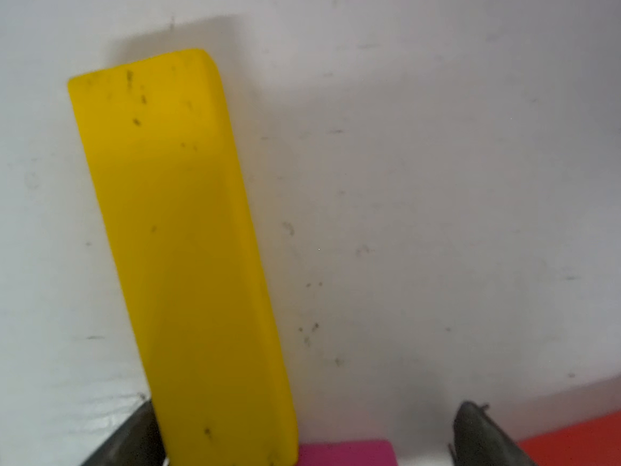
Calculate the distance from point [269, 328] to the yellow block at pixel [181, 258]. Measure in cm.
2.6 cm

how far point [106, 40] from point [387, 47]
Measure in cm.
6.8 cm

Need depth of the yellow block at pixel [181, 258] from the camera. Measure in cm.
8.1 cm

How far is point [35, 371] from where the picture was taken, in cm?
9.5 cm

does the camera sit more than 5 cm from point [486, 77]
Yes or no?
yes

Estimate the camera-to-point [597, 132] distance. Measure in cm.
9.4 cm

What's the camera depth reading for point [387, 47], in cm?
8.8 cm

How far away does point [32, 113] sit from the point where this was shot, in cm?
8.4 cm

